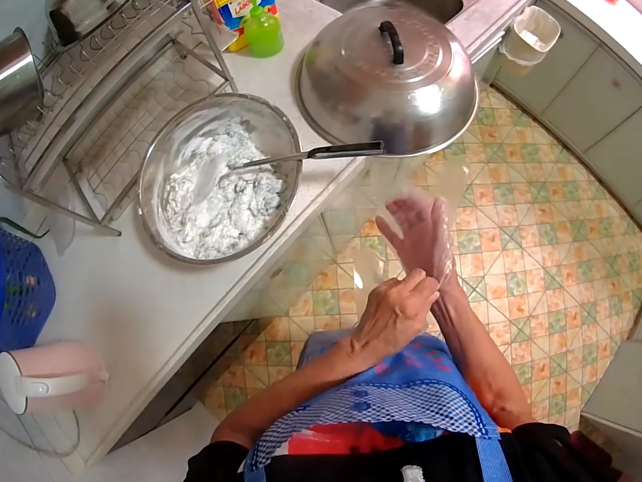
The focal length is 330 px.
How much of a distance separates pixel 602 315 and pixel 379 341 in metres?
1.629

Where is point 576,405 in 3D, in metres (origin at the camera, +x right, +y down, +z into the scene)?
(1.247, 0.867, 1.137)

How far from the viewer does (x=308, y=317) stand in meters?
1.358

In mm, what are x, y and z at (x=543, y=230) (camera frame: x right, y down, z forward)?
(1081, -37, 1346)

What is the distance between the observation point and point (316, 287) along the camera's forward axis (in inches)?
52.65

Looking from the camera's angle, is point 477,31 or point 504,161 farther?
point 504,161

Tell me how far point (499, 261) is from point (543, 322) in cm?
39.4

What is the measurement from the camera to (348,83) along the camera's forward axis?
0.566m

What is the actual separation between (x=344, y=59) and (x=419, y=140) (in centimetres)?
25.3

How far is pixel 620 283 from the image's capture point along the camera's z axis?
120.1 centimetres

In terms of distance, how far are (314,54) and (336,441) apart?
25.74 inches

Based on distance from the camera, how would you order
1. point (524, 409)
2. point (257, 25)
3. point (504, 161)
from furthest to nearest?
point (504, 161), point (257, 25), point (524, 409)

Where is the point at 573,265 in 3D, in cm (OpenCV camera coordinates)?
(123.4, 14.5, 127.9)

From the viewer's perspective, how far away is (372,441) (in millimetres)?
257

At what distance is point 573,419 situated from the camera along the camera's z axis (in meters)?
1.120

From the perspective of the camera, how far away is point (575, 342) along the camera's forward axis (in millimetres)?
1203

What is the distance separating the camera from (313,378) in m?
0.356

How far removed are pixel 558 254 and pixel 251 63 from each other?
4.976ft

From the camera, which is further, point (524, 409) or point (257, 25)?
point (257, 25)

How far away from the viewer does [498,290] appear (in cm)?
129.9

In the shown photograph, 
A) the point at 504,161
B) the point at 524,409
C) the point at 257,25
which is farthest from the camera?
the point at 504,161

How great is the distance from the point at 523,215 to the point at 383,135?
1.084 meters
